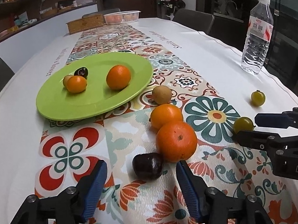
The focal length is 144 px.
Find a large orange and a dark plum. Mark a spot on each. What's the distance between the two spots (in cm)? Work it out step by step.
Large orange: at (176, 141), depth ~ 12.3 cm
Dark plum: at (148, 165), depth ~ 12.0 cm
Offset across the image ~ 3.3 cm
Depth offset = 12.3 - 12.0 = 0.3 cm
Distance = sqrt(offset across the image**2 + depth offset**2) = sqrt(3.3**2 + 0.3**2) = 3.3 cm
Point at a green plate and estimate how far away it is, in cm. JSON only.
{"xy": [54, 107], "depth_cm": 19.1}
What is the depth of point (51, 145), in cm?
16.3
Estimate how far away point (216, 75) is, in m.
0.258
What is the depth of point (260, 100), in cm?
17.8
